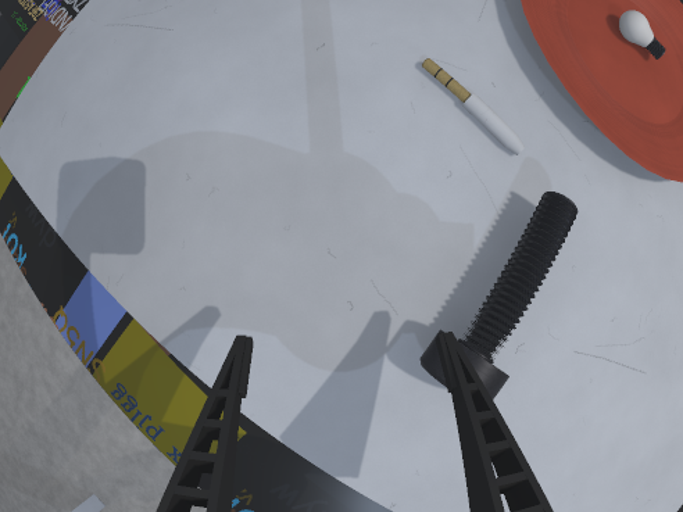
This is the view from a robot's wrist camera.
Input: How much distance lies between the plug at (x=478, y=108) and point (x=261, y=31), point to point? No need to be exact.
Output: 13 cm
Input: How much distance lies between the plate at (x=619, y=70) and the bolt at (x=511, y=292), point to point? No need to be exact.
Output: 17 cm
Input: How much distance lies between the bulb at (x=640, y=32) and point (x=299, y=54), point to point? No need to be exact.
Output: 22 cm
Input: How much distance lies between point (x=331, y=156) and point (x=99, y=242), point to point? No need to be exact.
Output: 14 cm
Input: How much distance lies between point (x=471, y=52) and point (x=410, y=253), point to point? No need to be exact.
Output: 12 cm
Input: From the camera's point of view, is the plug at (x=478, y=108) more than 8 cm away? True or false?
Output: true
